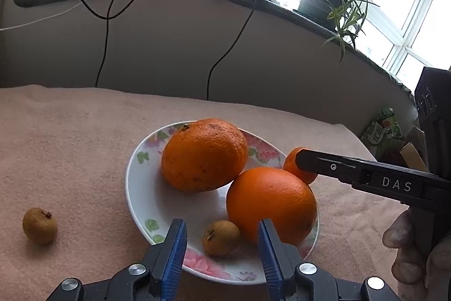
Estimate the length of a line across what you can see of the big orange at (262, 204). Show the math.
Actual span ≈ 7.0 cm
Edges: (226, 203), (316, 207)
Apparent span = √((316 − 226)² + (207 − 203)²) = 90 px
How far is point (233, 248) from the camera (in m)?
0.159
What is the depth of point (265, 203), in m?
0.158
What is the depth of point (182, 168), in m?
0.173
